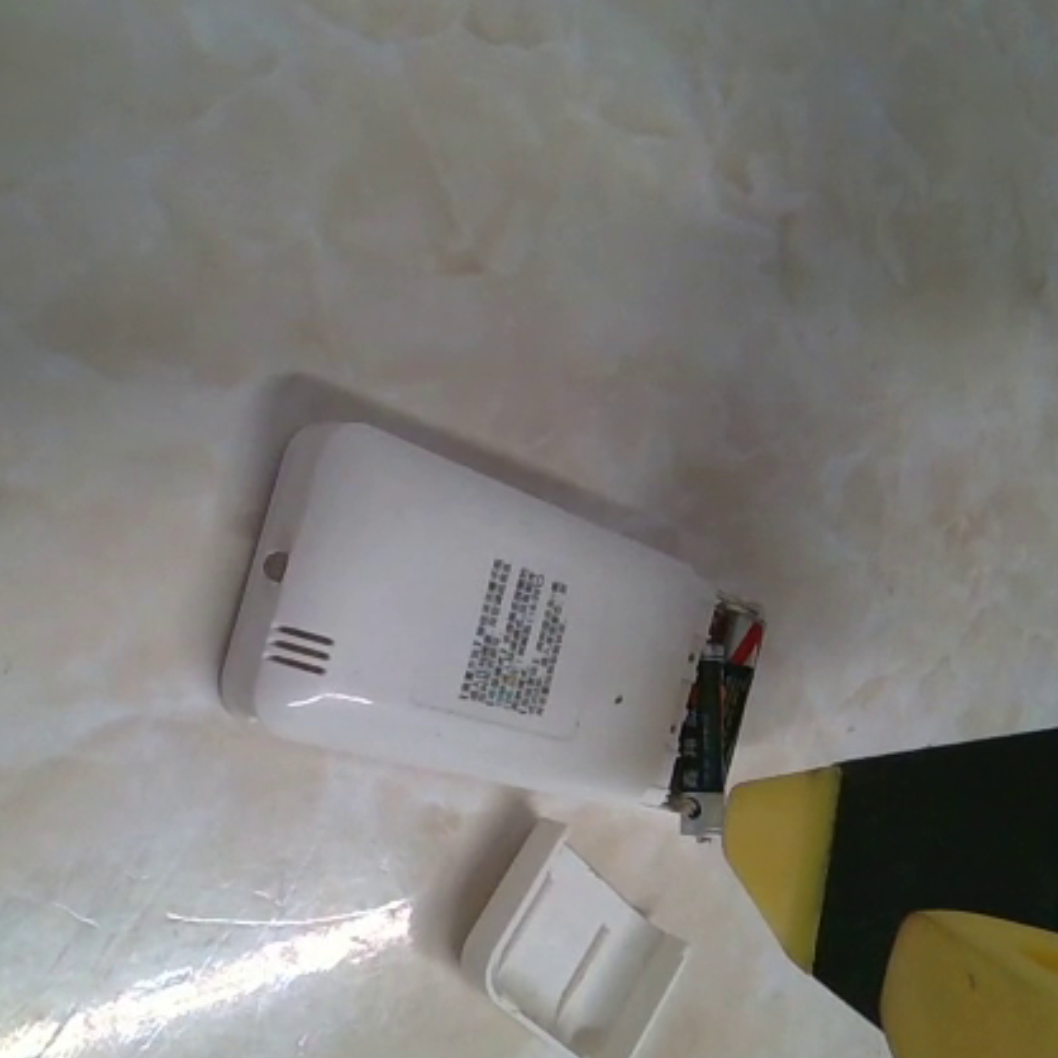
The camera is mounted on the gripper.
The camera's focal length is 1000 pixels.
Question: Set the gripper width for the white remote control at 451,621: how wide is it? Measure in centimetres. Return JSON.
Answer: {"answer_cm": 5.2}

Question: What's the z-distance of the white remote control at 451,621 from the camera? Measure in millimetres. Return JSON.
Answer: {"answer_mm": 172}

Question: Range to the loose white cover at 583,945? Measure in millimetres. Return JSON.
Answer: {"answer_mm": 222}

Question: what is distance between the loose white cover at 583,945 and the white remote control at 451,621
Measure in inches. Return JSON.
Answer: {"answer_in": 3.7}

